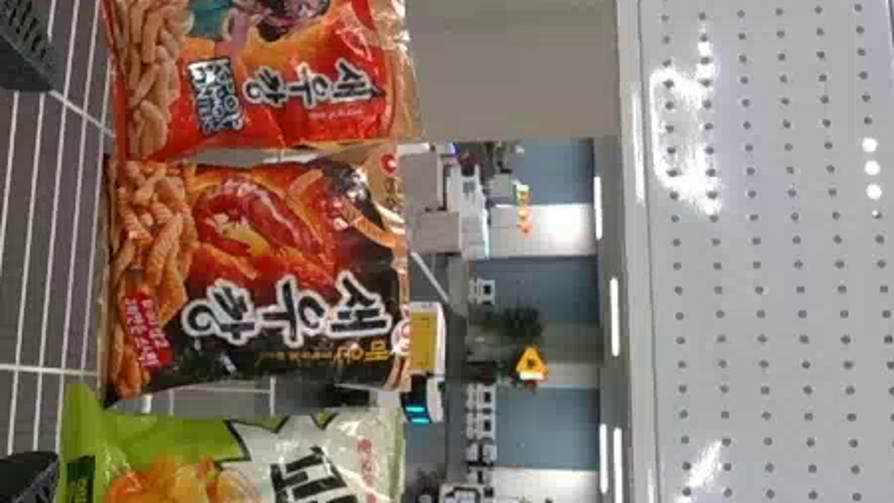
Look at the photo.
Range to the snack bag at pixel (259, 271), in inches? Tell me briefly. Somewhere near 20.0 inches.
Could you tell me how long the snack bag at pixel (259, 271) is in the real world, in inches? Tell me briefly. Somewhere around 7.8 inches.
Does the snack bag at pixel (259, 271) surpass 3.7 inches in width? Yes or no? yes
